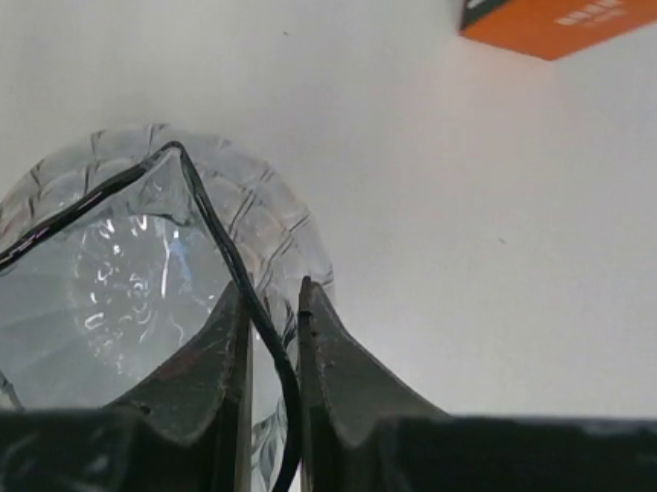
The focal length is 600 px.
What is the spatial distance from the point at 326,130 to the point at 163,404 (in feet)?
0.753

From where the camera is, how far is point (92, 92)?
10.42 inches

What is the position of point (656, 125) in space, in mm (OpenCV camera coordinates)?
(181, -67, 335)

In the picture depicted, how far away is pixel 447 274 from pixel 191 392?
24.0 cm

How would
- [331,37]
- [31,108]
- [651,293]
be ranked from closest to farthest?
[31,108] < [331,37] < [651,293]

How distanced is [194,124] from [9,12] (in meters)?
0.096

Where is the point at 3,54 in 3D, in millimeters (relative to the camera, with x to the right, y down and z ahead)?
(-146, -86, 255)

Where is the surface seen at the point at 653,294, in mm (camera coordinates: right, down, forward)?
(177, 26, 336)

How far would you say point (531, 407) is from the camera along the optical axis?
0.320 m

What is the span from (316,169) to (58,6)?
0.141m

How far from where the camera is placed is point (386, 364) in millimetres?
301

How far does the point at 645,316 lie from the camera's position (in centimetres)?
33.5

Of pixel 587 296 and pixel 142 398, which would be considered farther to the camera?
pixel 587 296

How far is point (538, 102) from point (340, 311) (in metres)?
0.152

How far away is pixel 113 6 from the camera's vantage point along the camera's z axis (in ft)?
0.872

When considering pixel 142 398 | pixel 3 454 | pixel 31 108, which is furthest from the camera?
pixel 31 108

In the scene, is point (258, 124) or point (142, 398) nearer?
point (142, 398)

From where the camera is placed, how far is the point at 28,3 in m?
0.257

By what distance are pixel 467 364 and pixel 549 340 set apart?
0.048m

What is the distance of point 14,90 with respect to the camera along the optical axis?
0.843 ft

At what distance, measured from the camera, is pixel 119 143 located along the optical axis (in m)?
0.266

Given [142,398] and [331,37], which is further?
[331,37]

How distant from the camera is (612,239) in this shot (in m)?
0.329
